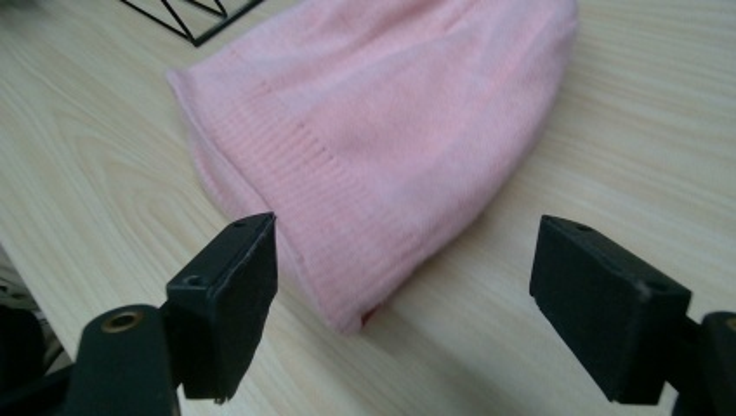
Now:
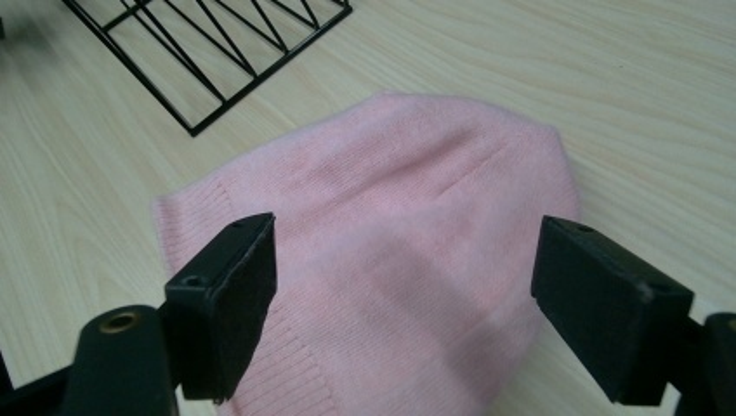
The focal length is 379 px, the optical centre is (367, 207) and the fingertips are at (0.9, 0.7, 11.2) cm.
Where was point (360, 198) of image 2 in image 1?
[371, 45]
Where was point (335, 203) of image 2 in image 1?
[349, 50]
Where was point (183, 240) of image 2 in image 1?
[200, 93]
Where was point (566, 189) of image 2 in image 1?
[564, 18]
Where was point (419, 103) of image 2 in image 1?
out of view
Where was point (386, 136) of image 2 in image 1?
out of view
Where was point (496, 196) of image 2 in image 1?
[498, 20]
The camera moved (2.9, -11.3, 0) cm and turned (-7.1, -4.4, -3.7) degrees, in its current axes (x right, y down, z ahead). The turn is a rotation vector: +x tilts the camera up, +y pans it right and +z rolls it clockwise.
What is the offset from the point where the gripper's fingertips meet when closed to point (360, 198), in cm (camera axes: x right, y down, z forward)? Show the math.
Match in image 1: (371, 45)
Lens distortion: small
With the camera's turn undone = (371, 45) rotated by (7.1, 4.4, 3.7) degrees = (414, -13)
Shift in y = -13 - 198 = -211 px
Pixels from centre = -13 - 207 = -220 px
Depth = (focal length * move down - pixels from centre * move ahead) / shift = (379 * (-11.3) - (-220) * 0) / (-211) = (-4282.7 - 0) / (-211) = -4282.7 / (-211) = 20.3 cm
Right of the camera = (x - centre x) * depth / focal length = (360 - 367) * 20.3 / 379 = -0.4 cm
Down from the camera = (y - centre y) * depth / focal length = (198 - 207) * 20.3 / 379 = -0.5 cm
From the fingertips = (right, down, depth) - fingertips = (-0.4, -0.5, 20.3) - (0.9, 0.7, 11.2) = (-1.3, -1.2, 9.1) cm
If I closed now, would that point be between the fingertips? no
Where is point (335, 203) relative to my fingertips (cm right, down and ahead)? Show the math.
Match in image 1: (349, 50)
Lens distortion: small
With the camera's turn undone = (349, 50) rotated by (7.1, 4.4, 3.7) degrees = (390, -8)
Shift in y = -8 - 203 = -211 px
Pixels from centre = -8 - 207 = -215 px
Depth = (focal length * move down - pixels from centre * move ahead) / shift = (379 * (-11.3) - (-215) * 0) / (-211) = (-4282.7 - 0) / (-211) = -4282.7 / (-211) = 20.3 cm
Right of the camera = (x - centre x) * depth / focal length = (335 - 367) * 20.3 / 379 = -1.7 cm
Down from the camera = (y - centre y) * depth / focal length = (203 - 207) * 20.3 / 379 = -0.2 cm
From the fingertips = (right, down, depth) - fingertips = (-1.7, -0.2, 20.3) - (0.9, 0.7, 11.2) = (-2.6, -0.9, 9.1) cm
If I closed now, would that point be between the fingertips? no
